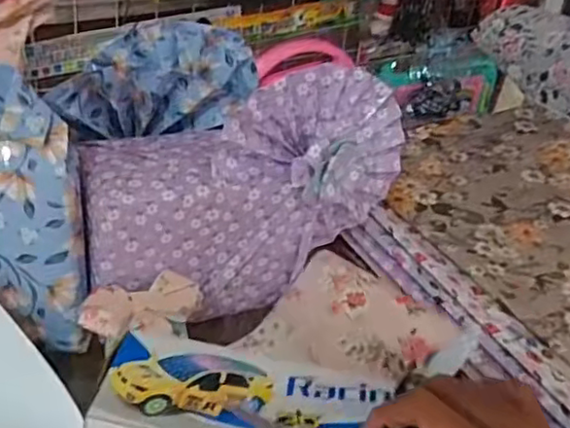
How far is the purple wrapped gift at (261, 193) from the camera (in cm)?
52.3
